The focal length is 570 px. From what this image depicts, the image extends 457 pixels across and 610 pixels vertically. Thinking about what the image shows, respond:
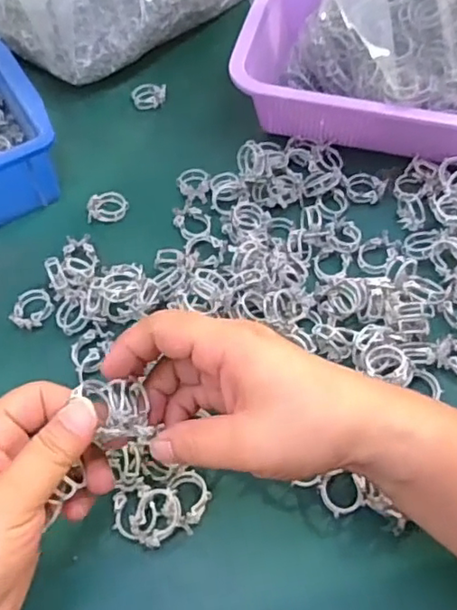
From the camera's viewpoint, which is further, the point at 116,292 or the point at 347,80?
the point at 347,80

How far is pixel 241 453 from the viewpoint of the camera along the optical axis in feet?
0.828

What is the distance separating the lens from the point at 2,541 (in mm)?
235

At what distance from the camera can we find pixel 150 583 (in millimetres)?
324

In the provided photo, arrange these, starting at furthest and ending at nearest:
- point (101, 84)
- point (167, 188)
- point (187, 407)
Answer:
point (101, 84)
point (167, 188)
point (187, 407)

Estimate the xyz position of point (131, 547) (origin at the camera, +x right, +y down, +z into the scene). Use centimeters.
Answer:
(-5.5, 13.6, 33.5)

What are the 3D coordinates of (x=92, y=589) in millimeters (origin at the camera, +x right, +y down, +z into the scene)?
(-75, 155, 326)

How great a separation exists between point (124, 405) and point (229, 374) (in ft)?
0.187

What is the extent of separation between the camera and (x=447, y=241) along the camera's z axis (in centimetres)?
41.2

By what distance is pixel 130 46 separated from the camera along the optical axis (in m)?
0.504

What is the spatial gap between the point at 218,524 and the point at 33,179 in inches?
11.20

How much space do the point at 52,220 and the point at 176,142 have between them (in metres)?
0.130

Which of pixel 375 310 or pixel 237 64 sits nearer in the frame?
pixel 375 310

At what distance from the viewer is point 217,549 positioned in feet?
1.099

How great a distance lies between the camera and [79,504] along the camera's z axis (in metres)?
0.282

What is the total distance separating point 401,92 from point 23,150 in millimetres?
283

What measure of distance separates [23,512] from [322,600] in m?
0.175

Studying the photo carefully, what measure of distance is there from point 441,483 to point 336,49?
337 mm

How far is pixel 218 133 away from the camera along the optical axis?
0.502m

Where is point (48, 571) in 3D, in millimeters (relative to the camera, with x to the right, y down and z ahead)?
(-102, 149, 334)

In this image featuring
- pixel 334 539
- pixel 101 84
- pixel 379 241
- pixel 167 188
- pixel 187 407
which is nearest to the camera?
pixel 187 407

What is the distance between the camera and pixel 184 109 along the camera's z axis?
51.4cm

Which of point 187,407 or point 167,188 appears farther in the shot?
point 167,188
